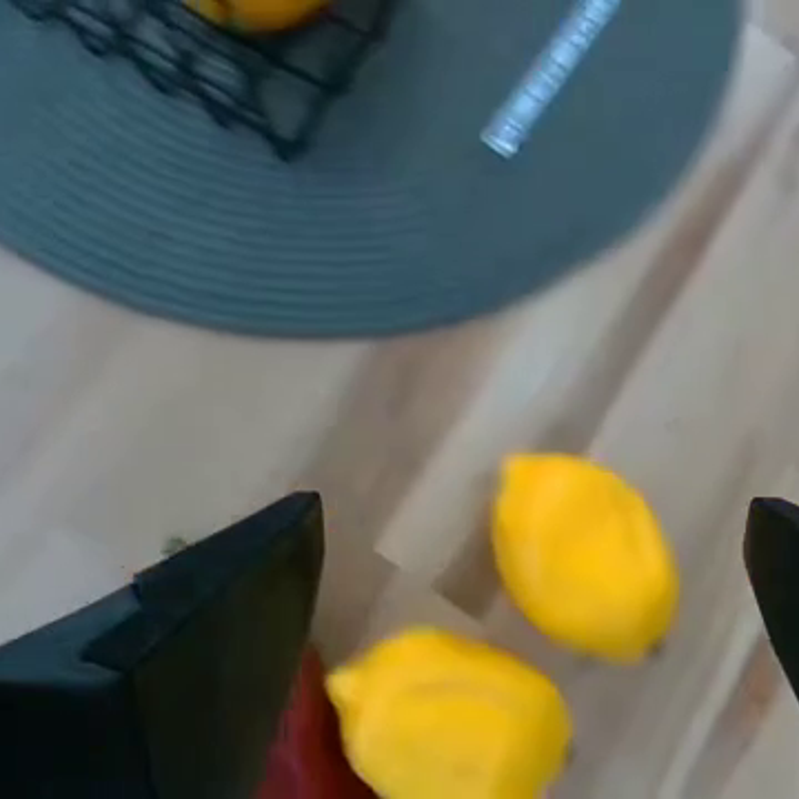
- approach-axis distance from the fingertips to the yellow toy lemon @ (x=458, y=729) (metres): 0.05
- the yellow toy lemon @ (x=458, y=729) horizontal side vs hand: left
